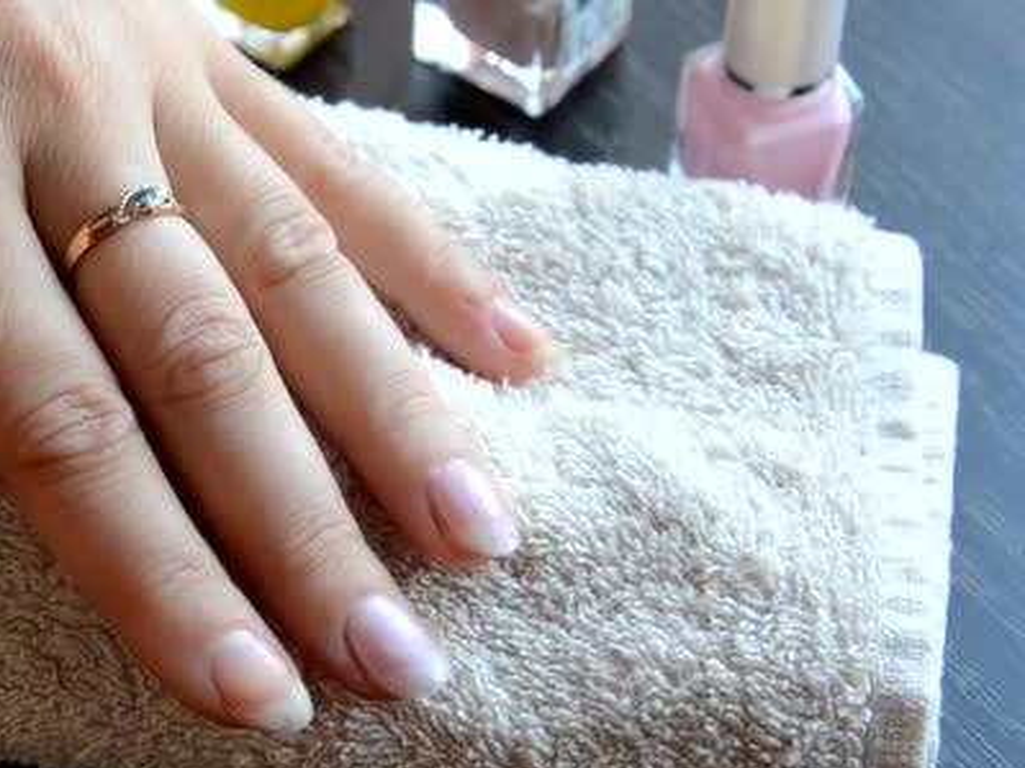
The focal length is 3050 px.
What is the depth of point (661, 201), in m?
0.47
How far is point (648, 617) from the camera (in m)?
0.42
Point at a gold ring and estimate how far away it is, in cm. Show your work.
Position in the image: (119, 219)
Opposite edges: (65, 253), (168, 191)
Apparent size = sqrt((168 - 65)^2 + (253 - 191)^2) = 120 px
Physical size: about 1.8 cm
Depth = focal length * physical size / apparent size = 3050 * 1.8 / 120 = 45.8 cm
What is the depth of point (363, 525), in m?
0.44
